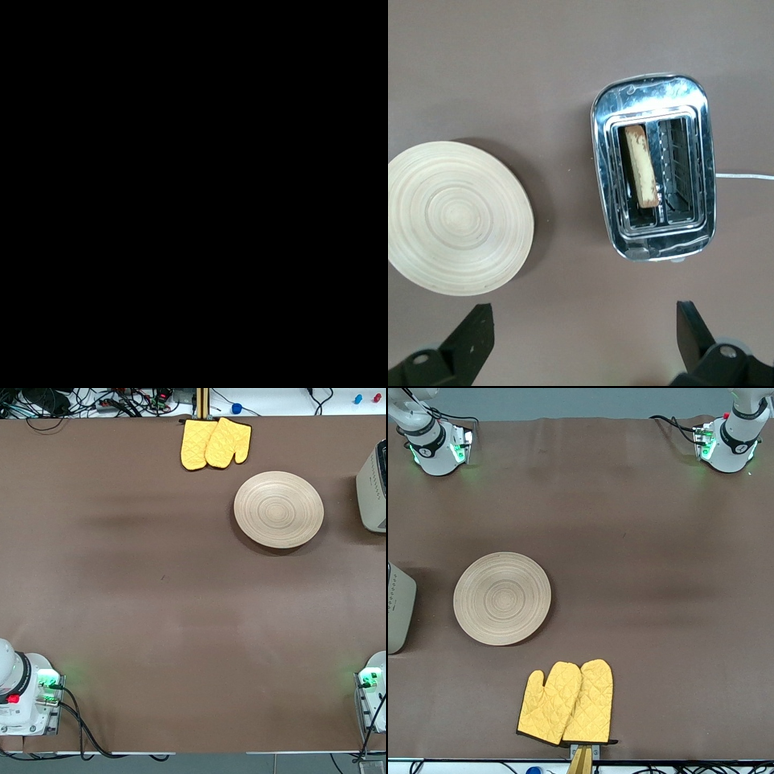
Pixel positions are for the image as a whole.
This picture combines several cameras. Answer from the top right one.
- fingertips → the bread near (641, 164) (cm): 23.0
